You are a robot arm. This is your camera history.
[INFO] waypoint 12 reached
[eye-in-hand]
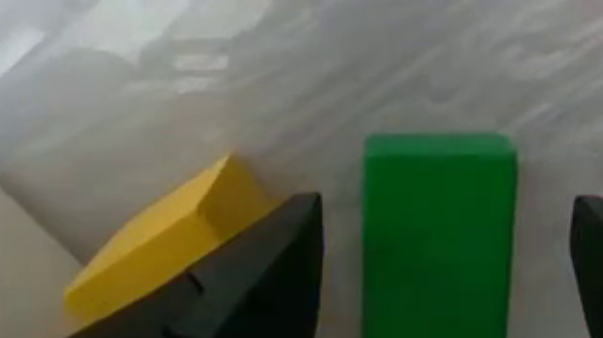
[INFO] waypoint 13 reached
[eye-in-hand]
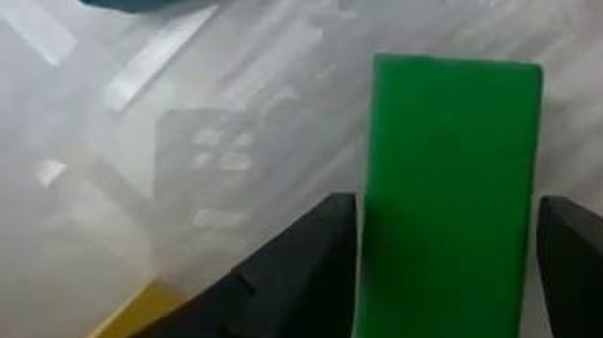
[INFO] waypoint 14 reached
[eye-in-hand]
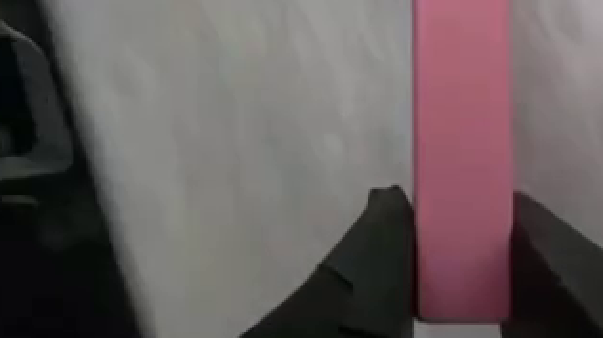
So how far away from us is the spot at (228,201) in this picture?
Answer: Approximately 0.170 metres.
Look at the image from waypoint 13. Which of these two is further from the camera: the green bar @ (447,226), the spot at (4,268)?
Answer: The spot at (4,268).
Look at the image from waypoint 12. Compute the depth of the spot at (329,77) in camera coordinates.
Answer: Approximately 0.126 metres.
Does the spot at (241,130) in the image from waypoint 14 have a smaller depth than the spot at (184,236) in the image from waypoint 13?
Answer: No.
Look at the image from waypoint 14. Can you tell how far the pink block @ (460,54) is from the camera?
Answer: Approximately 0.087 metres.
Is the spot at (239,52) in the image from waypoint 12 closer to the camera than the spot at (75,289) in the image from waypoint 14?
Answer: Yes.
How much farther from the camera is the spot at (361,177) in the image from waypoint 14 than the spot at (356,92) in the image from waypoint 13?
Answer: 0.034 metres.
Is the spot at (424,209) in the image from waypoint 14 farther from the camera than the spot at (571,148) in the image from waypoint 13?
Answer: No.
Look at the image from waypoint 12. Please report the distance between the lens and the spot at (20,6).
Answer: Approximately 0.127 metres.
